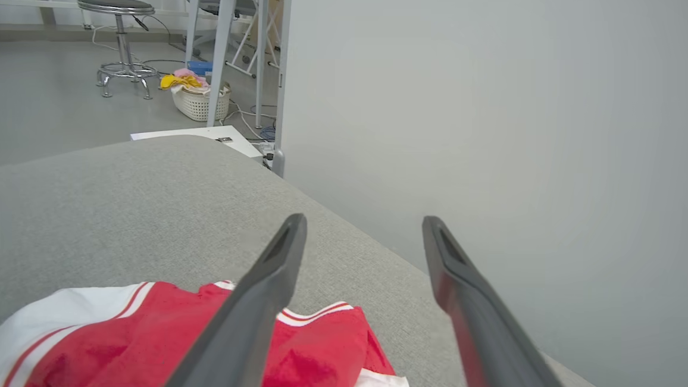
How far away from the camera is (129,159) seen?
49.5cm

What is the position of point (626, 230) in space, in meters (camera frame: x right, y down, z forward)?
(0.407, 0.054, 0.395)

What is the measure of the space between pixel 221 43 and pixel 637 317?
138.5 cm

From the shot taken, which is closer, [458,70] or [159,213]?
[159,213]

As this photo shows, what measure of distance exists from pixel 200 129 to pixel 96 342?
0.970m

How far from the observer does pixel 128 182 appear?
1.435 feet

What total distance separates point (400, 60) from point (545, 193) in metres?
0.338

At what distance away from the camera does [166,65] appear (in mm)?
2147

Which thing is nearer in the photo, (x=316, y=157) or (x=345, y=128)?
(x=345, y=128)

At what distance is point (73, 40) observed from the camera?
7.669 ft

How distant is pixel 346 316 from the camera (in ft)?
0.889

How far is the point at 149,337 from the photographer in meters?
0.221

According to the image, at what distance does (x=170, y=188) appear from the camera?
44.0 centimetres

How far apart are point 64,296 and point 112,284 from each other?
0.123 feet

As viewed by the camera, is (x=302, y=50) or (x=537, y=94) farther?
(x=302, y=50)

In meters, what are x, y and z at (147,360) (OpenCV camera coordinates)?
(-0.142, 0.121, 0.210)

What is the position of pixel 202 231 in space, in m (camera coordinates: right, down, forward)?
(-0.180, 0.049, 0.377)

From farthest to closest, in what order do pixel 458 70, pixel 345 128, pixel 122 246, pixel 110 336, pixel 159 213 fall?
pixel 345 128, pixel 458 70, pixel 159 213, pixel 122 246, pixel 110 336

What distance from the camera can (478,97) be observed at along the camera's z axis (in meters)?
0.469

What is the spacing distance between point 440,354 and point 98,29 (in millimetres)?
3285

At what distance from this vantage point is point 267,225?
41.1cm

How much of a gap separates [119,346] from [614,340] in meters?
0.671

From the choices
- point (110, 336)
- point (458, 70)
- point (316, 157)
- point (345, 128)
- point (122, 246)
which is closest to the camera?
point (110, 336)
